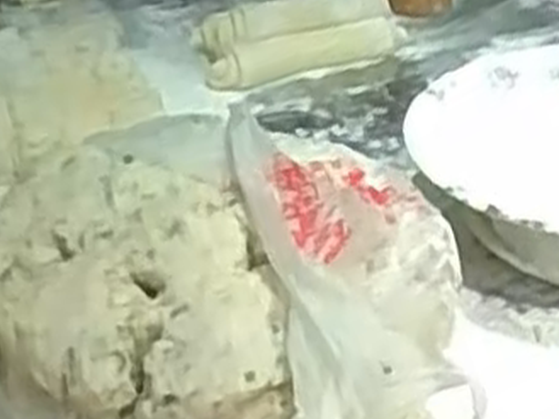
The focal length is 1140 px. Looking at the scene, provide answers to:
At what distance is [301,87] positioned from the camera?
109.4cm

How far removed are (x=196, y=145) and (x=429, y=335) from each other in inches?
7.75

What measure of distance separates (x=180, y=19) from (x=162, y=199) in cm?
58.6

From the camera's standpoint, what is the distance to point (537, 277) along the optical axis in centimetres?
73.6

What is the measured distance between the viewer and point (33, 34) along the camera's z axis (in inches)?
48.16

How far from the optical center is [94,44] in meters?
1.10

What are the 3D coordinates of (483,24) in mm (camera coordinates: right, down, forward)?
(206, -187, 1149)

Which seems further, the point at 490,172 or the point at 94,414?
the point at 490,172

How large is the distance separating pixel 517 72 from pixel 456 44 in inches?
10.23

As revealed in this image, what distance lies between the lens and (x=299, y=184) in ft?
2.26

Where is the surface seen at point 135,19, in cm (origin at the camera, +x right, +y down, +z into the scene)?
(-15.7, -20.8, 127.7)

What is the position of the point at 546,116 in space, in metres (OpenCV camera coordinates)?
(0.211, -0.074, 0.894)

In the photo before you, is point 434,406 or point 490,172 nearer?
point 434,406

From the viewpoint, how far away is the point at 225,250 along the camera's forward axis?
677 millimetres

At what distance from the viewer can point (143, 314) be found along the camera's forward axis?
2.136 feet

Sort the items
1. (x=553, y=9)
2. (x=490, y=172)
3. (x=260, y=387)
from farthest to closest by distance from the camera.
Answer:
(x=553, y=9)
(x=490, y=172)
(x=260, y=387)

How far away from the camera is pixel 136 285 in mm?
661

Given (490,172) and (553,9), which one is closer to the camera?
(490,172)

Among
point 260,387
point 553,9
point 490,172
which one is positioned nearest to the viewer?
point 260,387

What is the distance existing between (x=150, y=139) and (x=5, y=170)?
19.1cm

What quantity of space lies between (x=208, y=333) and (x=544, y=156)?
1.233ft

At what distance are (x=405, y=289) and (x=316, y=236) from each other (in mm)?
59

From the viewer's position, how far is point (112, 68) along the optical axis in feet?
3.47
